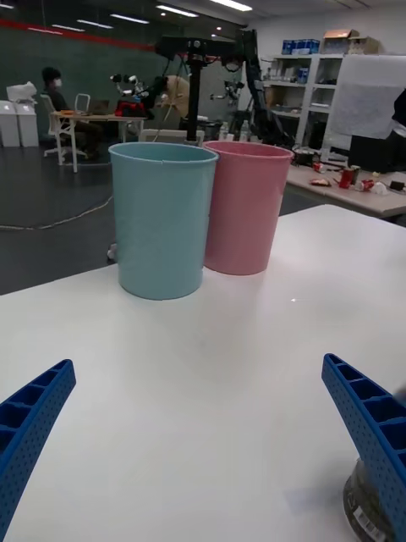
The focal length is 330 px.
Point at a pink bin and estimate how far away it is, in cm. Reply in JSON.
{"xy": [246, 207], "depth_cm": 57.2}
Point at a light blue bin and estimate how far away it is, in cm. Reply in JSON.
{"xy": [162, 221], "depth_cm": 47.6}
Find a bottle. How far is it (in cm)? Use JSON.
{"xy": [362, 508], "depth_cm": 25.9}
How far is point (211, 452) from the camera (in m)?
0.320
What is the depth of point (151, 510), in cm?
27.2
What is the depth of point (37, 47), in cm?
567.6
